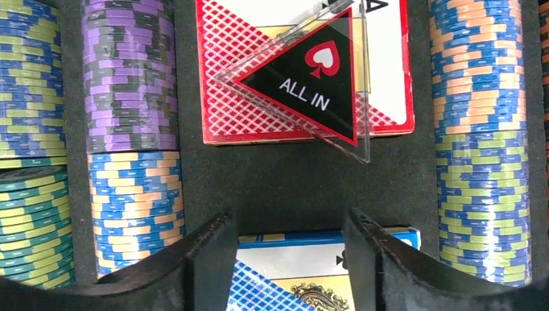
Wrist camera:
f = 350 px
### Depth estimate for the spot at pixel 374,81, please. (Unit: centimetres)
14.2

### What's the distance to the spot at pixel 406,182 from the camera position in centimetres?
15.3

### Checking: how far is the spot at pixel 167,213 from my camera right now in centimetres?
14.9

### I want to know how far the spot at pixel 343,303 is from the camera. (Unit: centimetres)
14.5

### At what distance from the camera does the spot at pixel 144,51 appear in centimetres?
14.7

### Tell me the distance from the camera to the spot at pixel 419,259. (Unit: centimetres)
8.7

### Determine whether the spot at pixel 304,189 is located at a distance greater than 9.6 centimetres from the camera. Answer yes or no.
yes

